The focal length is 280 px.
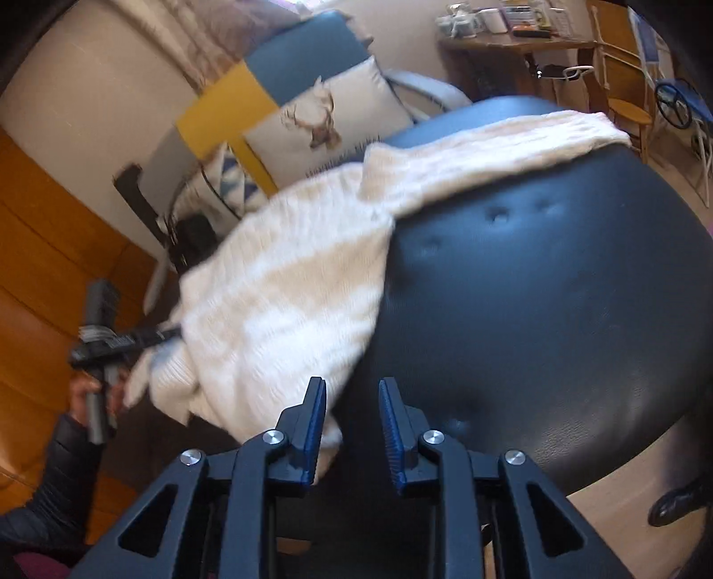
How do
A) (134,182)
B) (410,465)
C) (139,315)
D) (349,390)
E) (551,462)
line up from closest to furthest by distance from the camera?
(410,465)
(551,462)
(349,390)
(134,182)
(139,315)

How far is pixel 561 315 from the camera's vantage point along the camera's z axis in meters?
0.184

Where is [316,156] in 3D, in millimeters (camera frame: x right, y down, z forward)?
(-103, -481, 754)

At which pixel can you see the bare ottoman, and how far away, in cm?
(535, 290), 20.6 cm

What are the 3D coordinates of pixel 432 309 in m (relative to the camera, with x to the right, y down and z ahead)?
(0.076, -0.003, 0.246)

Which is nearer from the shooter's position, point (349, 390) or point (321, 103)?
point (349, 390)

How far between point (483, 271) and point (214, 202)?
0.906 meters

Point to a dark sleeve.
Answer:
[61,446]

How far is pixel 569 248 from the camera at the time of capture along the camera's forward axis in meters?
0.202

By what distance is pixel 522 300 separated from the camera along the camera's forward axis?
0.683 ft

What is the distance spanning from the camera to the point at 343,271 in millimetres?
287

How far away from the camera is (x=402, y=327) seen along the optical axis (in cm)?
25.3

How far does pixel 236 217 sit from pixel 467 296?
86.9 cm

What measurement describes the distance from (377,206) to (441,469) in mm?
329

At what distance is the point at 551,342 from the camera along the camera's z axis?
0.179 metres

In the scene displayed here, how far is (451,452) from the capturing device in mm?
70

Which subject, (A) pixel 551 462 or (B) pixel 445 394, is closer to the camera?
(A) pixel 551 462

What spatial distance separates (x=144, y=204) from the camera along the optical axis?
919 mm

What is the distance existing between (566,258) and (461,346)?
14.0 centimetres
